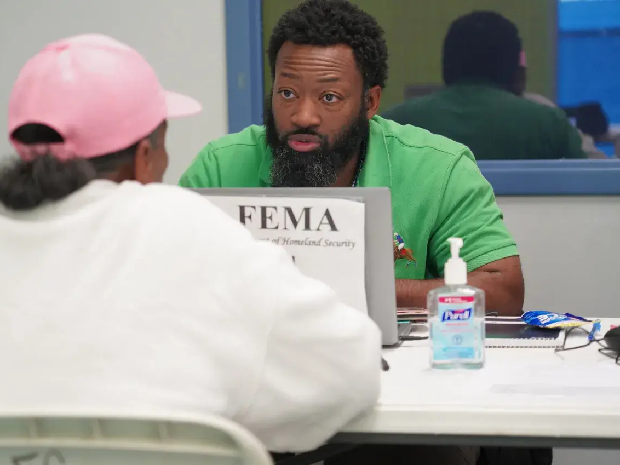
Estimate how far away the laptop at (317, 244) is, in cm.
465.1
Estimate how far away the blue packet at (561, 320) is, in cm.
481.4
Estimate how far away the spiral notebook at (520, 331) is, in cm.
476.6
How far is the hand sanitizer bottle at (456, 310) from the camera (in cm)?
457.5
